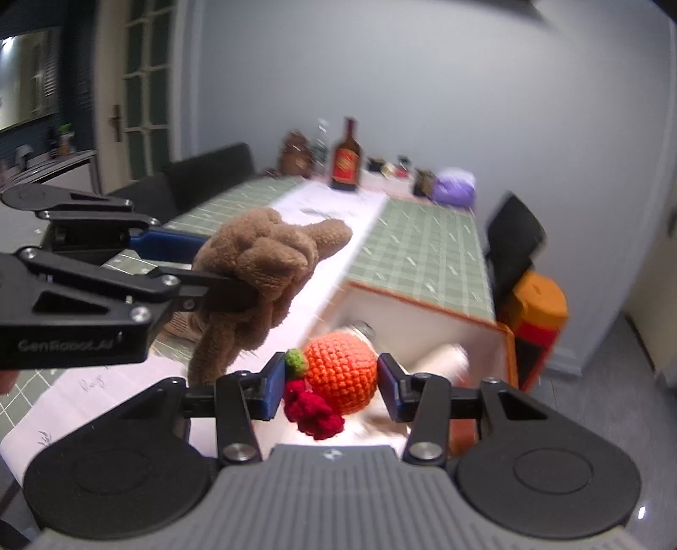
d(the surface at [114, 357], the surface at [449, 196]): 109 cm
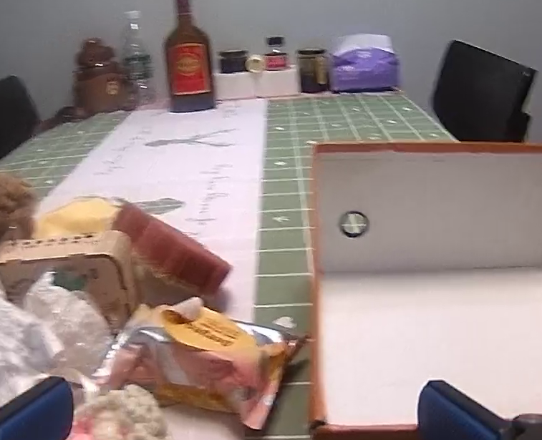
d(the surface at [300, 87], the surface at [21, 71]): 70 cm
